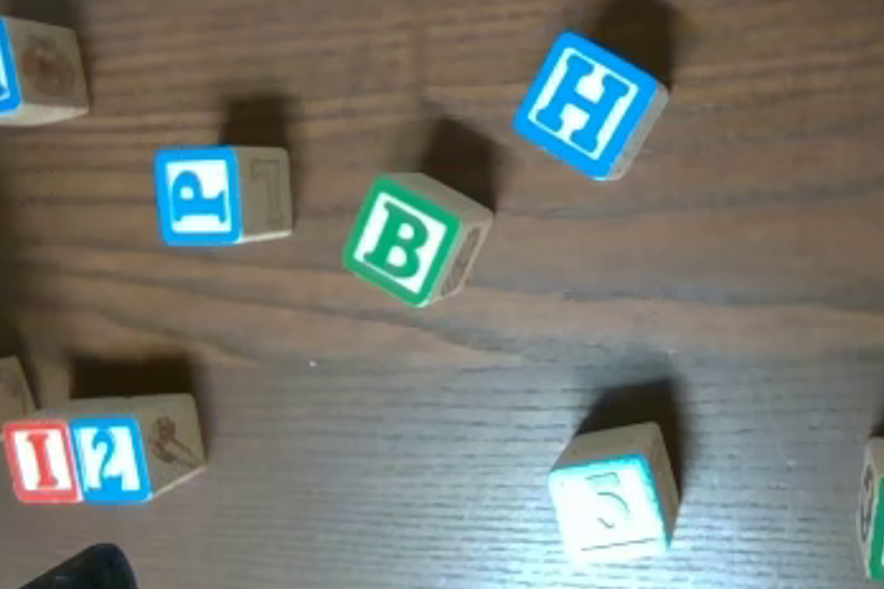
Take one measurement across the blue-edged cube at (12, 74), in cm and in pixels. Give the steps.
True size ~ 3.4 cm
Opposite edges: (5, 19), (20, 124)
Size in pixels = sqrt((20 - 5)**2 + (124 - 19)**2) = 106 px
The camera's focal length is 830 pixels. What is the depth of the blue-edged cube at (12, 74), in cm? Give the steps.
Distance from the camera = focal length * true size / size in pixels = 830 * 3.4 / 106 = 26.6 cm
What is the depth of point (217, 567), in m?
0.313
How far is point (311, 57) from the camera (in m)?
0.271
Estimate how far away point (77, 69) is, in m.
0.292
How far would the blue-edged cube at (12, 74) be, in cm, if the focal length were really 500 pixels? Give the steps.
Distance from the camera = focal length * true size / size in pixels = 500 * 3.4 / 106 = 16.0 cm
